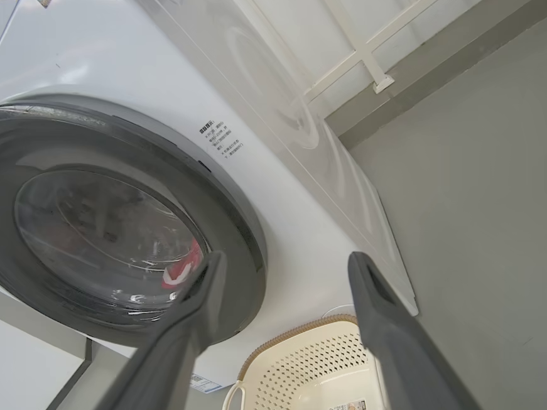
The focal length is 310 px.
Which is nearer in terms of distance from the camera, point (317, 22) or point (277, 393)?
point (277, 393)

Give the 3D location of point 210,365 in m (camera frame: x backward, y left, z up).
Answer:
(-0.696, 0.152, -0.381)

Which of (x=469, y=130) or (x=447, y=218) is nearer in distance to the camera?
(x=447, y=218)

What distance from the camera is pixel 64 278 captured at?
558 mm

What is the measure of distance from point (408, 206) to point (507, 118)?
1.084ft

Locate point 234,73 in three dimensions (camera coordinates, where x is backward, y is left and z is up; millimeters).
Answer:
(-438, 54, 179)

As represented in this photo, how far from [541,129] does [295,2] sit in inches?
36.18

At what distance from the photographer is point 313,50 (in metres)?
1.263

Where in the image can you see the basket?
(308, 374)

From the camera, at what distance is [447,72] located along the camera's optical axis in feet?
3.537

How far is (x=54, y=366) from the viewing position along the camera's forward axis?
1.546 m

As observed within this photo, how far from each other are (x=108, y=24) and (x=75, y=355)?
6.053 feet

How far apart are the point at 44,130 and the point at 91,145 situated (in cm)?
4.9

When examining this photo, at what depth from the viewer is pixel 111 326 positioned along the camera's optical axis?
23.06 inches

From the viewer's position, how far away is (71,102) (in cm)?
34.4

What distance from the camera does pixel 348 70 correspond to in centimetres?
132.3

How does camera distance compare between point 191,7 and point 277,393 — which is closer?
point 191,7

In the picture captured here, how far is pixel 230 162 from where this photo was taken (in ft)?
1.312
